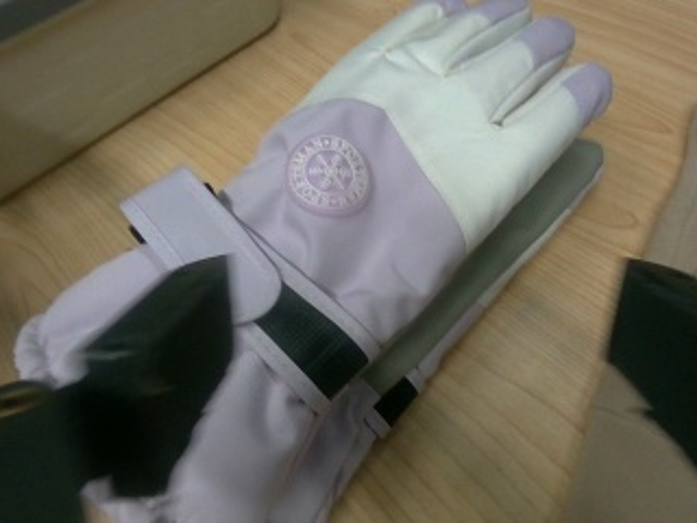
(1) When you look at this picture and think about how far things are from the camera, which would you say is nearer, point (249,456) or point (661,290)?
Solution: point (661,290)
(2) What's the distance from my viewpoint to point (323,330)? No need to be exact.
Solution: 0.14 m
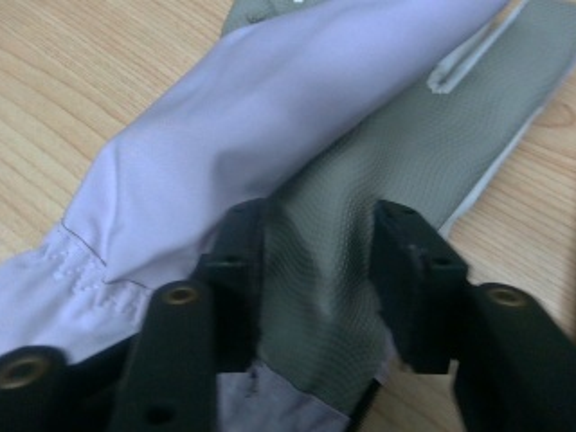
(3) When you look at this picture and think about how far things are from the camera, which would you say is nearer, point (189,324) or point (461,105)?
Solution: point (189,324)
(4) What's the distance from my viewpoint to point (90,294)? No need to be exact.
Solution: 0.09 m
